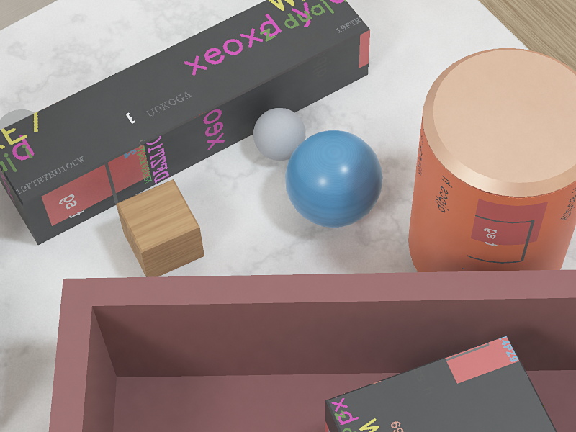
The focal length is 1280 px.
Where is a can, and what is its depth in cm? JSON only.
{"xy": [496, 165], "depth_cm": 50.7}
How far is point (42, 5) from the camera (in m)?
1.079
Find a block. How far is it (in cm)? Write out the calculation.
Pixel: (160, 229)
Edge pixels: (144, 191), (178, 267)
Span in pixels = √((178 - 144)² + (267 - 191)²) = 83 px
Actual span ≈ 4.0 cm
Depth = focal length × actual span / span in pixels = 1280 × 4.0 / 83 = 61.7 cm
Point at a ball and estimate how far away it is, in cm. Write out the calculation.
Pixel: (333, 178)
Edge pixels: (333, 130), (333, 227)
Span in pixels = 227 - 130 = 97 px
Actual span ≈ 4.5 cm
Depth = focal length × actual span / span in pixels = 1280 × 4.5 / 97 = 59.4 cm
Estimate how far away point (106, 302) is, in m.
0.519
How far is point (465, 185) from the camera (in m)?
0.510
